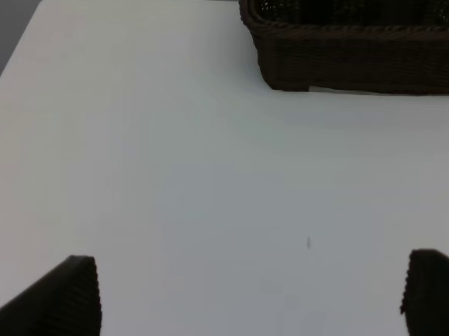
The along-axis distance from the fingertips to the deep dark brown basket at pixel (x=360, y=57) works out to 0.382 m.
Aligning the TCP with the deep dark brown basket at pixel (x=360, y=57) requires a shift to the right.
